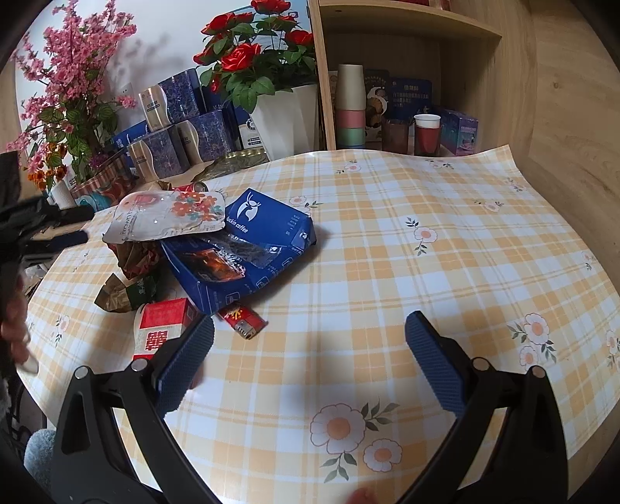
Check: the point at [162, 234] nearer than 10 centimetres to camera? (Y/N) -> N
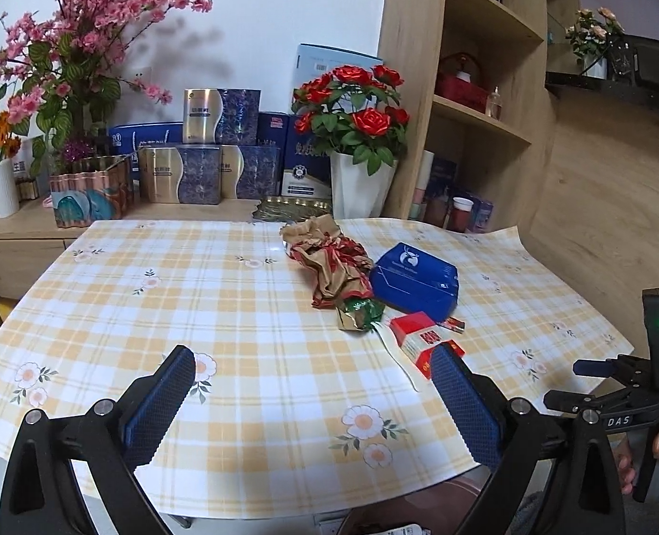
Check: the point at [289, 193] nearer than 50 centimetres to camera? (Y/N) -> N
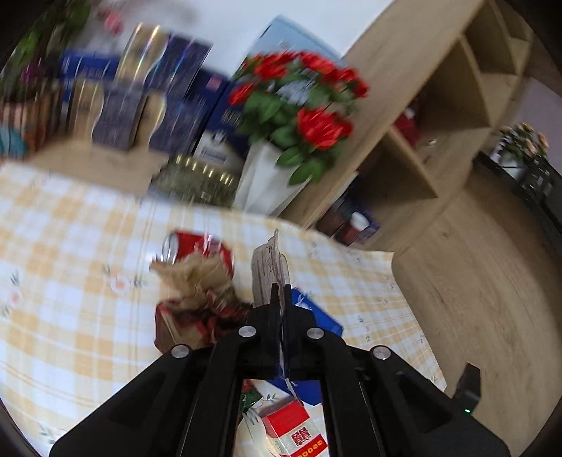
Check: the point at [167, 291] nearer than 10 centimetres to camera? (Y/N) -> N
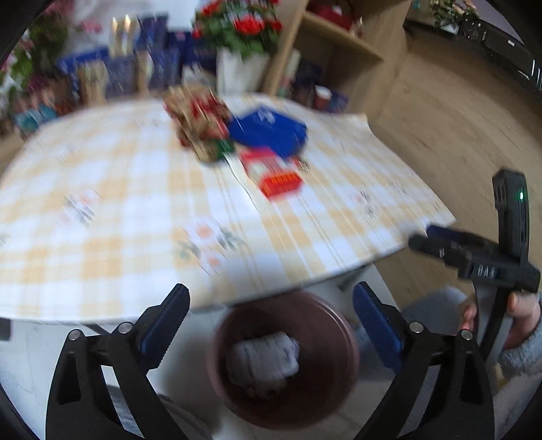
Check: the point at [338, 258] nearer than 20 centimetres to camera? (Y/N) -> N
